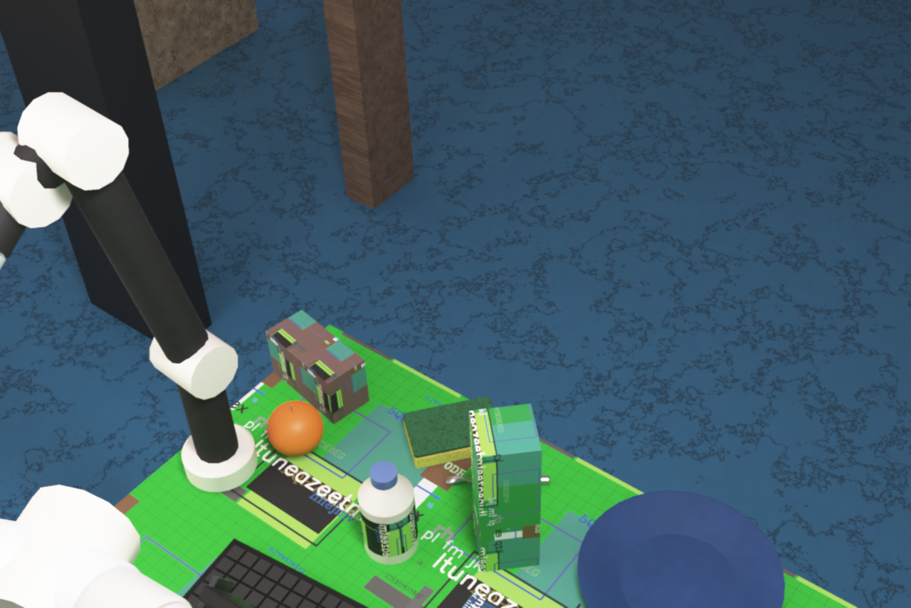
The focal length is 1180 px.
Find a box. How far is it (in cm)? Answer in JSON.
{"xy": [318, 366], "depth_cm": 147.9}
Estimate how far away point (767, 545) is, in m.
1.323
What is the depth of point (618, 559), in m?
1.335
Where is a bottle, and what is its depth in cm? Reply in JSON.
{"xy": [388, 515], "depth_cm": 128.9}
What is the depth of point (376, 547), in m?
1.332
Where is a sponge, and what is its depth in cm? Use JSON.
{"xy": [441, 431], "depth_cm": 145.8}
